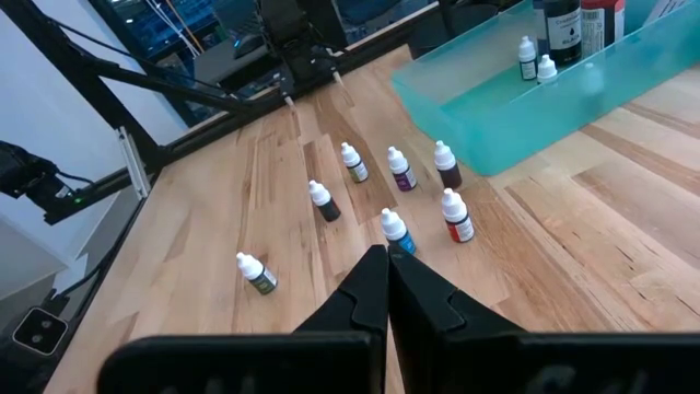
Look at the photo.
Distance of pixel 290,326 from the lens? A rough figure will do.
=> about 29 centimeters
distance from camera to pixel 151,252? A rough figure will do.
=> about 49 centimeters
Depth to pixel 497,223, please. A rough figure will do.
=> about 29 centimeters
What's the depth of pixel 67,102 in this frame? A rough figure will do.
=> about 228 centimeters
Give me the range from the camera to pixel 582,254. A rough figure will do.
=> about 24 centimeters
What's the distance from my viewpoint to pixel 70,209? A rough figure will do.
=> about 68 centimeters
